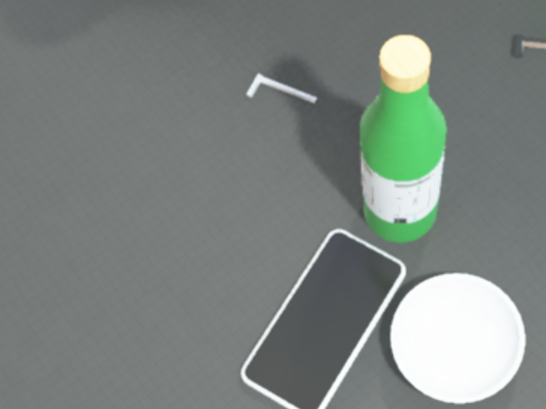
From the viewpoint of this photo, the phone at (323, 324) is 77.4 centimeters away.
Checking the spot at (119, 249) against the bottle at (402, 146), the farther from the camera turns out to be the spot at (119, 249).
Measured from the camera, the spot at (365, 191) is 75.9 centimeters away.
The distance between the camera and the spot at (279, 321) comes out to 77.9 centimeters.
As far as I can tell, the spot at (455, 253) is 79.4 centimeters from the camera.
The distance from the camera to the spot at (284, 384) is 75.8 centimeters.
